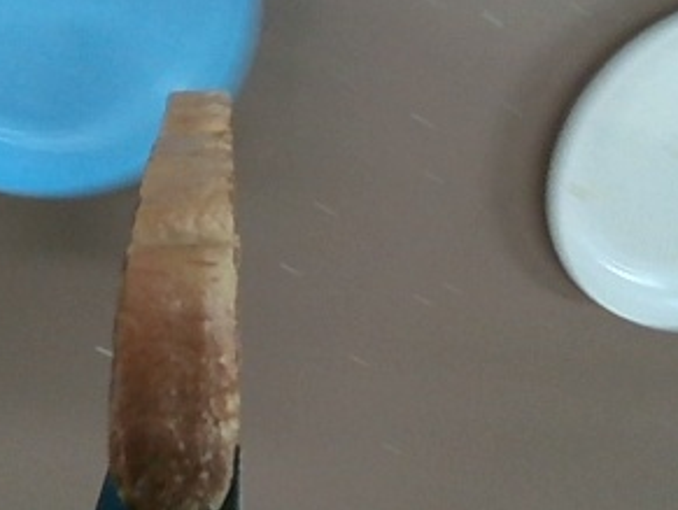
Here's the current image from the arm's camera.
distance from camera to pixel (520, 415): 607mm
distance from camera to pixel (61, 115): 434mm
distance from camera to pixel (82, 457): 549mm
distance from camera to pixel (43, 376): 515mm
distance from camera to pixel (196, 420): 127mm
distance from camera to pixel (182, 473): 128mm
